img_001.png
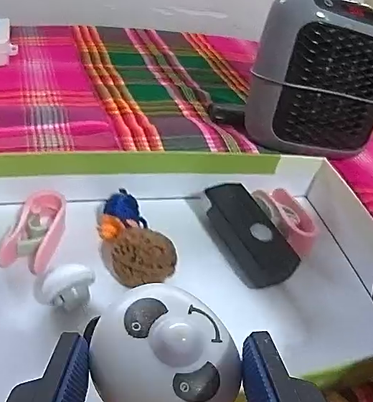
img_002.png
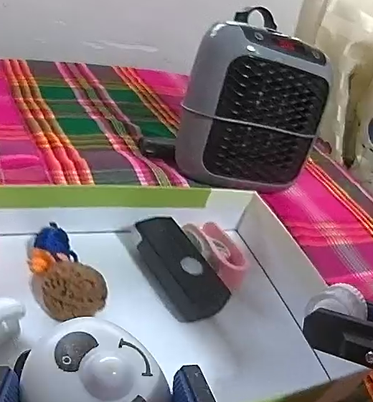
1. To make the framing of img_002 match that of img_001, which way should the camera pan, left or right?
left
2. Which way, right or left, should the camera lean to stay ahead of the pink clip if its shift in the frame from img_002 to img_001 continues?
right
